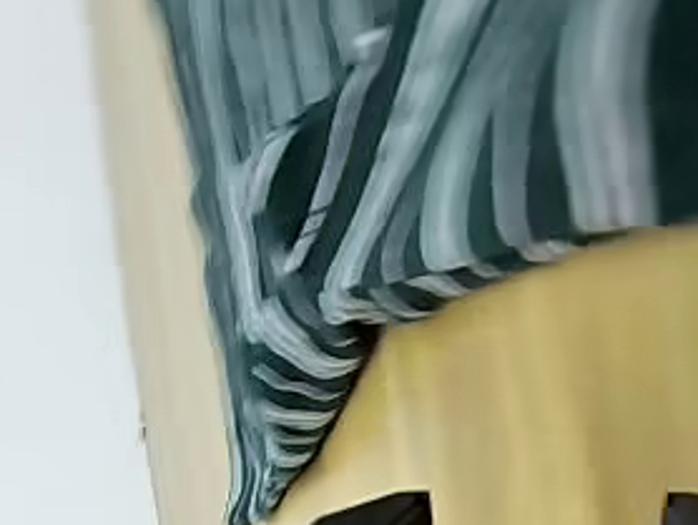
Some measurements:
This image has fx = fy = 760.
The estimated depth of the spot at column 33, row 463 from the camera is 27.9 inches.
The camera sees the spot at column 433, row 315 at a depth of 7.4 inches.
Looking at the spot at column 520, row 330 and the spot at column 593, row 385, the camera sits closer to the spot at column 593, row 385.
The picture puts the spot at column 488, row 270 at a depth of 6.2 inches.
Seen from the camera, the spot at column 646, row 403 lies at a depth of 4.7 inches.
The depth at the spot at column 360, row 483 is 9.3 inches.
